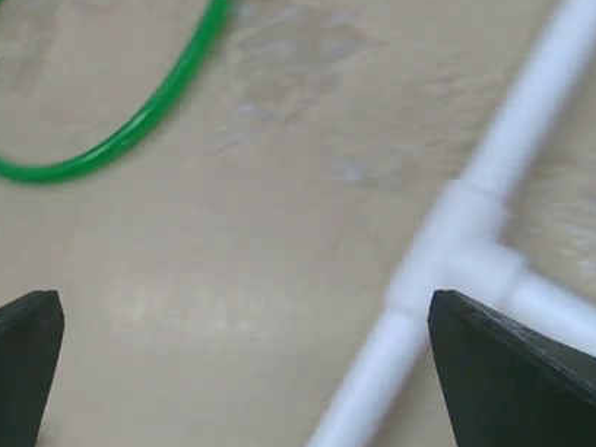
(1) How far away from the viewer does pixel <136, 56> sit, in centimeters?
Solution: 41.2cm
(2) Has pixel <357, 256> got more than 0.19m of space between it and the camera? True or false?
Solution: true
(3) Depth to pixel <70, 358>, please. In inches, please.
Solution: 15.0in
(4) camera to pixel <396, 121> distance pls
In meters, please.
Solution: 0.354m
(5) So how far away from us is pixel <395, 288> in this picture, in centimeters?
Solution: 31.1cm
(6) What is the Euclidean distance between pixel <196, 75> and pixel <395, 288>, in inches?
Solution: 7.4in
